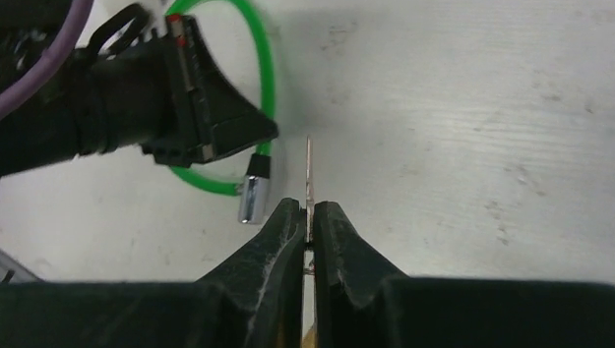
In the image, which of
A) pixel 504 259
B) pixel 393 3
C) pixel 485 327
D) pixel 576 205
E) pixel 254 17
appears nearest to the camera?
pixel 485 327

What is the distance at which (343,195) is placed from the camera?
0.341 m

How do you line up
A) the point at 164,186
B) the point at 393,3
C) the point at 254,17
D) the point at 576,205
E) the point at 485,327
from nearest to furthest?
the point at 485,327
the point at 576,205
the point at 393,3
the point at 254,17
the point at 164,186

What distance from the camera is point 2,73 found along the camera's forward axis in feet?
0.600

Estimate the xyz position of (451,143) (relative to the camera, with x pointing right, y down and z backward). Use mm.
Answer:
(100, -22, -295)

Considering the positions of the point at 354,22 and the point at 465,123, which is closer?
the point at 465,123

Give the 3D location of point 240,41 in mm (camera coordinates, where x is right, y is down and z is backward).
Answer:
(-64, -128, -410)

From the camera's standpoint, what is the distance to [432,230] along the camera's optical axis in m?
0.300

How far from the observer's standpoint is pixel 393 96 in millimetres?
320

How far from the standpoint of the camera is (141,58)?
26.7 cm

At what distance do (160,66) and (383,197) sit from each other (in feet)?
0.590

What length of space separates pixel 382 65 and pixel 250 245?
0.844ft

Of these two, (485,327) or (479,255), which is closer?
(485,327)

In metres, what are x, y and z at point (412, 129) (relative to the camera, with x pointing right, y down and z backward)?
(0.077, -0.033, -0.311)

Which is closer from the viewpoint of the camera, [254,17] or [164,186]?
[254,17]

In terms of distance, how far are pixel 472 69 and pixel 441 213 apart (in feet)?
0.335

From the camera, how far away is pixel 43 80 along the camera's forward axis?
0.185 metres

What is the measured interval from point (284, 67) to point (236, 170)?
0.350 ft

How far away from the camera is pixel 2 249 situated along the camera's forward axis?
0.680m

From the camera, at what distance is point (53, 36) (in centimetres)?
18.4

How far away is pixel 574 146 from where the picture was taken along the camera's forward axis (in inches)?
9.94

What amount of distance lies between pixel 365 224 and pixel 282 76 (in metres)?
0.151

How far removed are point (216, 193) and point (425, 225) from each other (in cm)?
20.6
